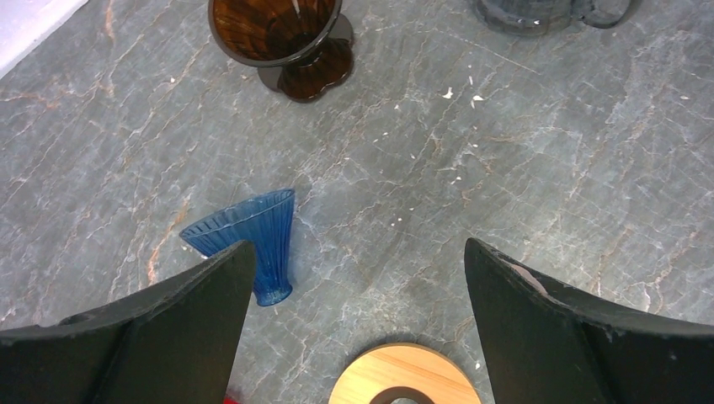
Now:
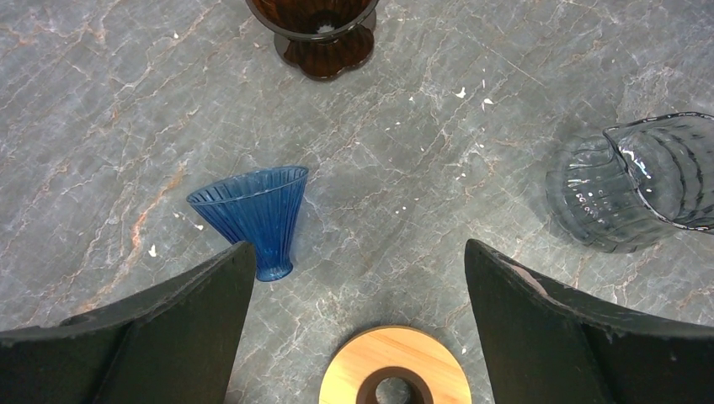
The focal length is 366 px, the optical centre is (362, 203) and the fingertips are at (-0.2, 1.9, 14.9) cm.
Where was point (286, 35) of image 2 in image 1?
[253, 65]
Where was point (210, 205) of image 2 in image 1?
[205, 235]
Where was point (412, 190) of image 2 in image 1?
[406, 200]
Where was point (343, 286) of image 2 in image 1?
[345, 305]
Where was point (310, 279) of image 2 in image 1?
[312, 300]
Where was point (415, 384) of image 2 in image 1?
[423, 403]
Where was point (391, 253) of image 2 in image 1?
[391, 267]
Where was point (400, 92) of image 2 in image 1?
[385, 101]
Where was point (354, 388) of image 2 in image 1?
out of view
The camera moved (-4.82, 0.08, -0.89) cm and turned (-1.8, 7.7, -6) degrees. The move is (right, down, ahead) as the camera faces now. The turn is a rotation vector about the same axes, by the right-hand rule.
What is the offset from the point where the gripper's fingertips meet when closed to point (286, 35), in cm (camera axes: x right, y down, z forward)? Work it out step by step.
In image 1: (253, 65)
Lens distortion: small
With the camera's turn undone = (253, 65) rotated by (1.8, -7.7, 6) degrees = (212, 31)
Disparity in x = 212 - 286 = -74 px
Pixels from centre = 212 - 362 = -150 px
Depth = (focal length × move right - pixels from centre × move ahead) / disparity = (366 × (-4.82) - (-150) × (-0.89)) / (-74) = (-1764.12 - 133.5) / (-74) = -1897.62 / (-74) = 25.6 cm
Right of the camera = (x - centre x) × depth / focal length = (286 - 362) × 25.6 / 366 = -5.3 cm
Down from the camera = (y - centre y) × depth / focal length = (35 - 203) × 25.6 / 366 = -11.8 cm
From the fingertips = (right, down, depth) - fingertips = (-5.3, -11.8, 25.6) - (-0.2, 1.9, 14.9) = (-5.1, -13.7, 10.7) cm
Between the fingers? no
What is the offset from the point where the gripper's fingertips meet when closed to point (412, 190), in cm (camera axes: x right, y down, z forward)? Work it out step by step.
In image 1: (406, 200)
Lens distortion: small
With the camera's turn undone = (406, 200) rotated by (1.8, -7.7, 6) degrees = (357, 191)
Disparity in x = 357 - 412 = -55 px
Pixels from centre = 357 - 362 = -5 px
Depth = (focal length × move right - pixels from centre × move ahead) / disparity = (366 × (-4.82) - (-5) × (-0.89)) / (-55) = (-1764.12 - 4.45) / (-55) = -1768.57 / (-55) = 32.2 cm
Right of the camera = (x - centre x) × depth / focal length = (412 - 362) × 32.2 / 366 = 4.4 cm
Down from the camera = (y - centre y) × depth / focal length = (190 - 203) × 32.2 / 366 = -1.1 cm
From the fingertips = (right, down, depth) - fingertips = (4.4, -1.1, 32.2) - (-0.2, 1.9, 14.9) = (4.6, -3.0, 17.3) cm
Between the fingers? no
